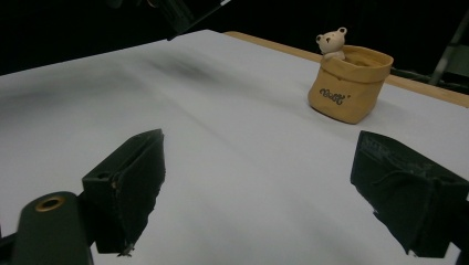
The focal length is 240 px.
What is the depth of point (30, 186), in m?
0.23
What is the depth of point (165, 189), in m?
0.23
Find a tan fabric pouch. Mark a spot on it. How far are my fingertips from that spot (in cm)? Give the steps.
Where the fingertips would meet: at (253, 146), depth ≈ 11.2 cm
Tan fabric pouch: at (347, 83), depth ≈ 27.8 cm
Ahead = object depth − fingertip depth = 27.8 − 11.2 = 16.6 cm
Right of the fingertips ≈ 12.3 cm
Down from the fingertips ≈ -6.3 cm
Total distance = √(ahead² + right² + down²) = √(16.6² + 12.3² + (-6.3)²) = 21.6 cm
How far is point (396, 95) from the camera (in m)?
0.36
